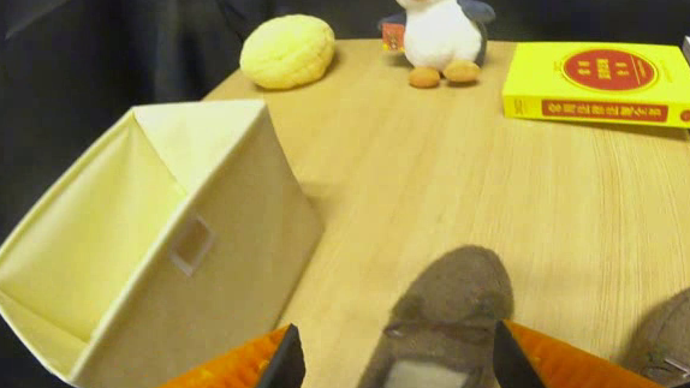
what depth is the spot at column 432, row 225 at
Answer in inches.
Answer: roughly 14.8 inches
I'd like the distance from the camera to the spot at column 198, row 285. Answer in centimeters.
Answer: roughly 24.6 centimeters
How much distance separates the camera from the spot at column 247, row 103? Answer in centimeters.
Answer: roughly 29.5 centimeters
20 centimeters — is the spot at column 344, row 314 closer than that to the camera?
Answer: no
